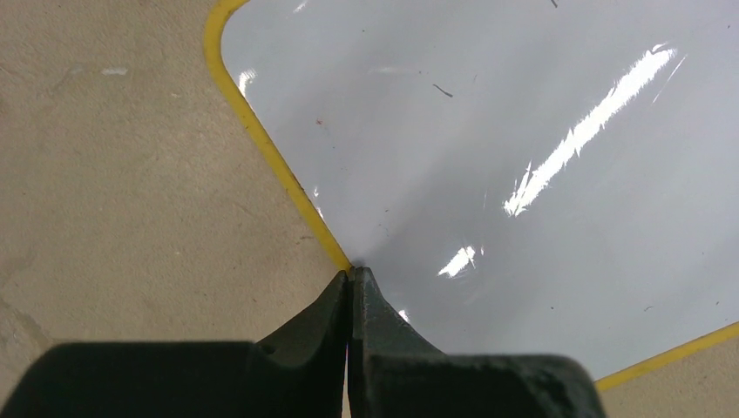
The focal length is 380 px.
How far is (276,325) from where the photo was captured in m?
0.163

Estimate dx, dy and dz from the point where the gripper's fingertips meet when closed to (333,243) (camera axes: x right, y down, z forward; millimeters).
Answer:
(-9, -12, 3)

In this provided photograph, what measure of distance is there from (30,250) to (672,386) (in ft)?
0.940

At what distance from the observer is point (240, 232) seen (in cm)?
15.1

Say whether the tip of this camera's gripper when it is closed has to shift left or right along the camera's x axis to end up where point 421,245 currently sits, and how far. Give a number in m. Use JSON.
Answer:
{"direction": "right", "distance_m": 0.026}

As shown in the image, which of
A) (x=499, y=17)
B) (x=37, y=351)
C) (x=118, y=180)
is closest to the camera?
(x=499, y=17)

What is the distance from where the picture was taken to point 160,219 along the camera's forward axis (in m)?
0.151

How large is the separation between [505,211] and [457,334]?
58 millimetres

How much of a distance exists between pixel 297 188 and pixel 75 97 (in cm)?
8.9

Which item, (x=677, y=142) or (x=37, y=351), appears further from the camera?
(x=37, y=351)

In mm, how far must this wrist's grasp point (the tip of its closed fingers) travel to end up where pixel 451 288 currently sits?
41

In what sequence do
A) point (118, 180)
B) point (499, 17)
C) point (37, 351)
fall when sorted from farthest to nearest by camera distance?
point (37, 351)
point (118, 180)
point (499, 17)

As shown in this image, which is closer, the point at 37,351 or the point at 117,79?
the point at 117,79

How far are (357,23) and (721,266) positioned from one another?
0.557 ft

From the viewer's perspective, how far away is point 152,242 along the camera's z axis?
0.154 metres

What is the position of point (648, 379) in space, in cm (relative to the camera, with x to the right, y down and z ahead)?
(12.3, 7.5, 16.6)

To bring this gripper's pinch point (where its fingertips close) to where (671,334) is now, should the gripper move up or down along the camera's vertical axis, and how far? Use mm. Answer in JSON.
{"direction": "down", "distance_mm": 28}

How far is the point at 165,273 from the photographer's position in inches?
6.20

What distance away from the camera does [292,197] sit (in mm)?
146

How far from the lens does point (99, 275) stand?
0.159 meters

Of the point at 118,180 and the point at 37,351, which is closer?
the point at 118,180

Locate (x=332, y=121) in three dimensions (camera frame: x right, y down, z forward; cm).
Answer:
(-1.6, -3.3, 13.7)

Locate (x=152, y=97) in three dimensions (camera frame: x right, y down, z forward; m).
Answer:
(-0.082, -0.042, 0.137)

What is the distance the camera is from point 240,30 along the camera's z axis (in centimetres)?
12.9

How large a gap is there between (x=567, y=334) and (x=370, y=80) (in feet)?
0.437

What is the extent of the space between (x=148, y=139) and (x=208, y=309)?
7.4 cm

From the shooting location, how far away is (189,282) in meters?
0.158
